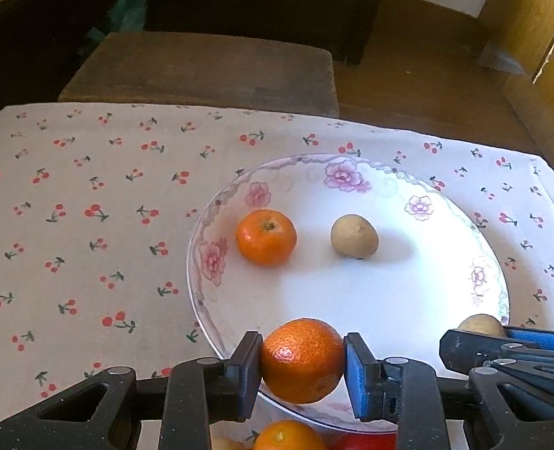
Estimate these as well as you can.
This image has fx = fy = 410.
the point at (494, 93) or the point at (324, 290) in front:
The point at (324, 290)
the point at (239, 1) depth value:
83.4 centimeters
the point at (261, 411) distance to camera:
19.0 centimeters
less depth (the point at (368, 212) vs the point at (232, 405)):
The point at (232, 405)
